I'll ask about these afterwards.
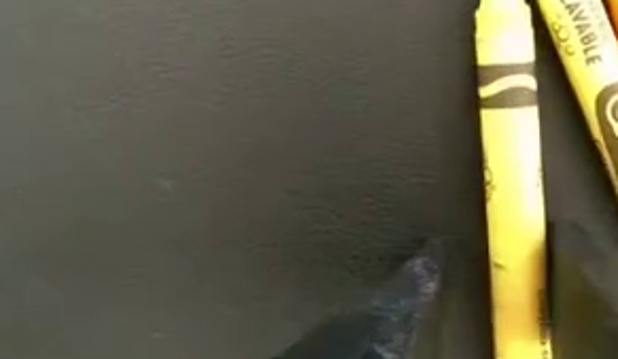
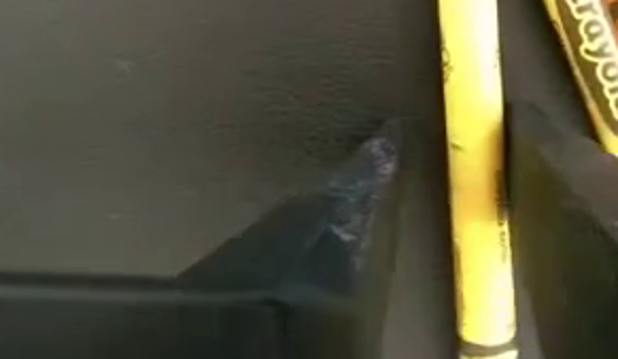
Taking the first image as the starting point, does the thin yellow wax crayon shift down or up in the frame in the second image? Up.
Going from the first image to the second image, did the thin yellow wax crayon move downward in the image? No.
